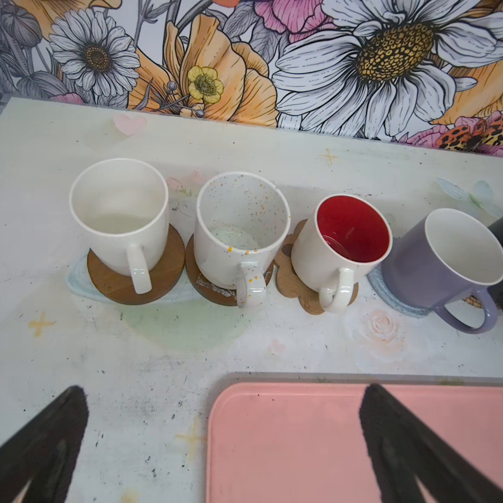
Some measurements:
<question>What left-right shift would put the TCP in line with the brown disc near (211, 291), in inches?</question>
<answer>Left by 0.5 inches</answer>
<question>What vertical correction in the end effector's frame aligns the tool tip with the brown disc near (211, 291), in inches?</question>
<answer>Down by 4.0 inches</answer>
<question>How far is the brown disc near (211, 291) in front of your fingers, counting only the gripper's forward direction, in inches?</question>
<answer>7.9 inches</answer>
